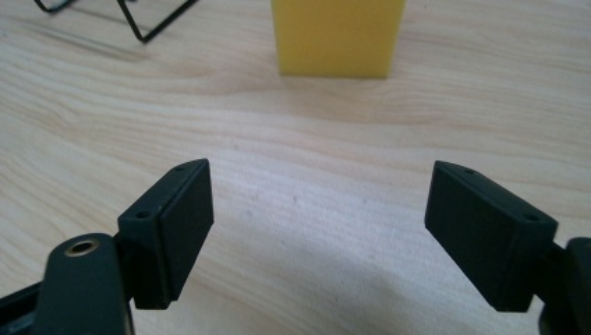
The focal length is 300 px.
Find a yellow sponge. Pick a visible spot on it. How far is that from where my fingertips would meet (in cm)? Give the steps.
Where the fingertips would meet: at (318, 185), depth ≈ 11.2 cm
Yellow sponge: at (335, 34), depth ≈ 16.7 cm
Ahead = object depth − fingertip depth = 16.7 − 11.2 = 5.5 cm
Right of the fingertips ≈ 1.3 cm
Down from the fingertips ≈ -8.0 cm
Distance = √(ahead² + right² + down²) = √(5.5² + 1.3² + (-8.0)²) = 9.8 cm
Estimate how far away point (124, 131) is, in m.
0.18
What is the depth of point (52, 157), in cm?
17.1
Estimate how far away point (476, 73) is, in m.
0.19
